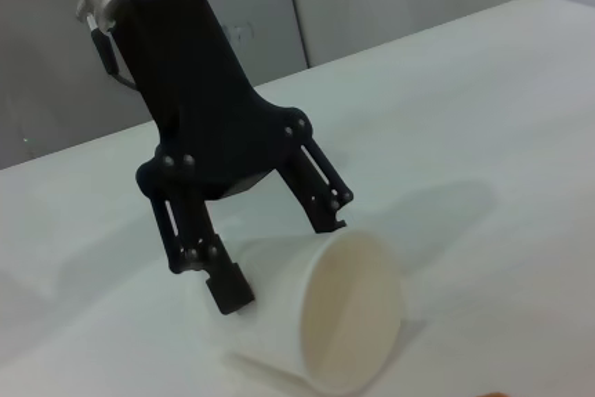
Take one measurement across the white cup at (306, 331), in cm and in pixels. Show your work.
Physical size ≈ 6.6 cm
Endpoints: (295, 237), (313, 388)
Size in pixels = √((313 - 295)² + (388 - 237)²) = 152 px
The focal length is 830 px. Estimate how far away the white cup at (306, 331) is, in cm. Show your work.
Distance = focal length × physical size / size in pixels = 830 × 6.6 / 152 = 36.0 cm
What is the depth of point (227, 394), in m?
0.39
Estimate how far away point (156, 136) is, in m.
0.71
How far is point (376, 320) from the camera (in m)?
0.39
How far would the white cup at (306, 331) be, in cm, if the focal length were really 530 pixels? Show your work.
Distance = focal length × physical size / size in pixels = 530 × 6.6 / 152 = 23.0 cm
